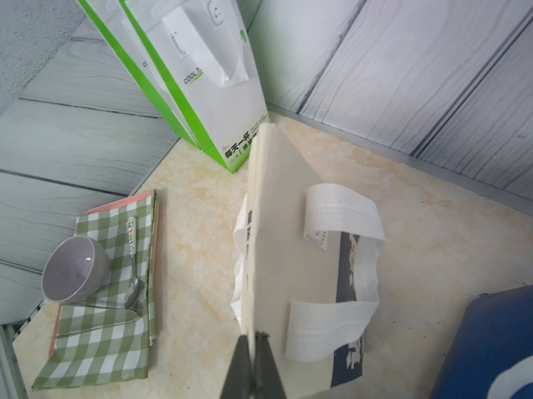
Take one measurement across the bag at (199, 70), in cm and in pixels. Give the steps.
Real size ≈ 12.0 cm
Opposite edges: (166, 88), (249, 44)
Size in pixels = √((249 − 166)² + (88 − 44)²) = 94 px
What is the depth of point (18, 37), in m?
0.336
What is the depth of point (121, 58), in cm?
35.0
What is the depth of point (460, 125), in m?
0.286
